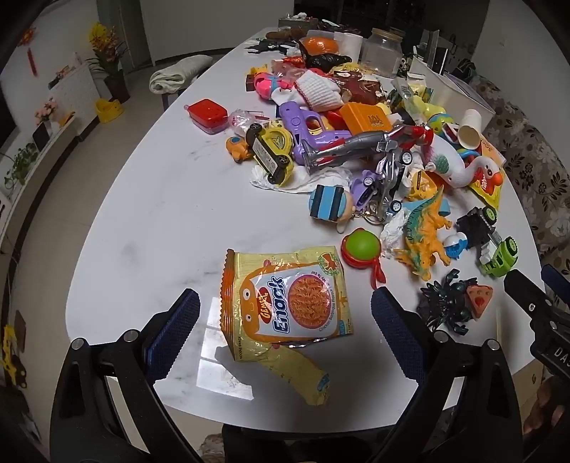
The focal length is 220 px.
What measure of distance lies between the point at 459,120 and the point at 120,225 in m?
0.630

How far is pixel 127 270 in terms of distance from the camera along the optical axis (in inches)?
7.31

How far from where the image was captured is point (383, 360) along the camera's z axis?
157 millimetres

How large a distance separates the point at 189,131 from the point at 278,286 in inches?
10.79

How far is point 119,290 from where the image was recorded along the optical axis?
0.174 m

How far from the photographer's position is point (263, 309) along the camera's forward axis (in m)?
0.159

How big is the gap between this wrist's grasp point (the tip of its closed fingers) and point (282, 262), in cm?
4.6

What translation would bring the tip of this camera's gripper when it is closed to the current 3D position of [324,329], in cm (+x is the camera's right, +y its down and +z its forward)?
(2.9, 4.1, 2.5)

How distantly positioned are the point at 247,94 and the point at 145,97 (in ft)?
8.023

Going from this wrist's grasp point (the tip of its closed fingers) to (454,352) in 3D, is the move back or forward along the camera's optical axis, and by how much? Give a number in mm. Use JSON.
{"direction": "back", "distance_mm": 79}

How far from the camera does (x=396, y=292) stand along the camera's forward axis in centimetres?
18.8

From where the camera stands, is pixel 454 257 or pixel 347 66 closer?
pixel 454 257

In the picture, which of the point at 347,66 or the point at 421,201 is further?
the point at 347,66

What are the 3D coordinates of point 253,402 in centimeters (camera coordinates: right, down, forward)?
(-2.7, 14.1, 13.7)

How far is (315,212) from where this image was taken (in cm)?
20.0

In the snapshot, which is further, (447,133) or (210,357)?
(447,133)

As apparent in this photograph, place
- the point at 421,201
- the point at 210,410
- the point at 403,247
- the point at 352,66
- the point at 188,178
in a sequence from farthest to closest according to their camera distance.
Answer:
the point at 352,66, the point at 188,178, the point at 421,201, the point at 403,247, the point at 210,410

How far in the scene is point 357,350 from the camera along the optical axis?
0.162 m

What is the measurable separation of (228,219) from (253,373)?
14.9 cm

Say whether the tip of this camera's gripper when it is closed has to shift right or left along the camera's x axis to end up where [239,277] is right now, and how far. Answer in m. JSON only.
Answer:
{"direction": "left", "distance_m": 0.038}

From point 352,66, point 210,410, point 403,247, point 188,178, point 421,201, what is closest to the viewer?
point 210,410

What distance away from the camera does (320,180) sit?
23.0 cm

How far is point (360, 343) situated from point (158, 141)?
378 mm

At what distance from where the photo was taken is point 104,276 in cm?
17.9

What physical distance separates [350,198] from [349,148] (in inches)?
2.16

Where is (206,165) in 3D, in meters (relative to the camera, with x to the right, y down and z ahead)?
(-0.102, -0.084, 0.257)

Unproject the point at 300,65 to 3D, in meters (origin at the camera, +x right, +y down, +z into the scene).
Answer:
(0.029, -0.342, 0.357)
